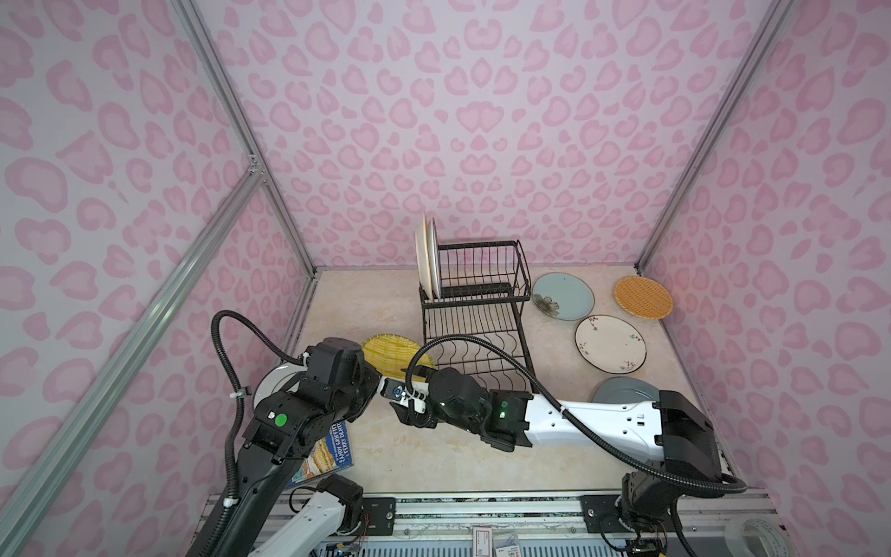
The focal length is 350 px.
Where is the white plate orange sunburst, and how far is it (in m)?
(436, 276), 0.927 m
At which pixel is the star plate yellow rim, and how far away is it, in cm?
(422, 239), 72.5 cm
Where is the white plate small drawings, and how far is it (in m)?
(608, 343), 1.024 m
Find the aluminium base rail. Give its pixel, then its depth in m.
(372, 518), 0.741 m
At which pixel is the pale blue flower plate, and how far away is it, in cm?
(564, 296), 113.2 cm
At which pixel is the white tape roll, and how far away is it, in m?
(777, 546), 0.693 m
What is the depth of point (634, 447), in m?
0.451
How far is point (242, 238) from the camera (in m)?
0.907
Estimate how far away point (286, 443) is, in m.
0.419
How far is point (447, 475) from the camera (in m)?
0.808
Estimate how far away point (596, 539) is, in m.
0.722
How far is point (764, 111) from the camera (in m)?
0.770
